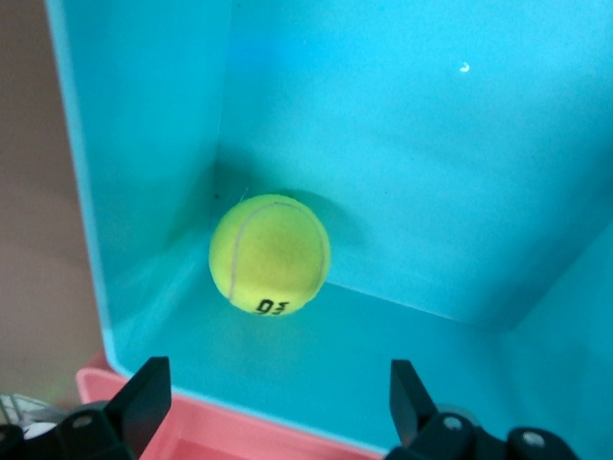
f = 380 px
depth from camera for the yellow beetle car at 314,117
Not in the image.
Locate a pink-red bin and estimate the distance from the camera (inches).
238,438, 16.6 inches
Tell me the distance from the viewpoint to point 93,308.
12.9 inches.
distance from camera to point 584,365?
7.3 inches.
Do you see a yellow-green tennis ball anywhere?
Yep.
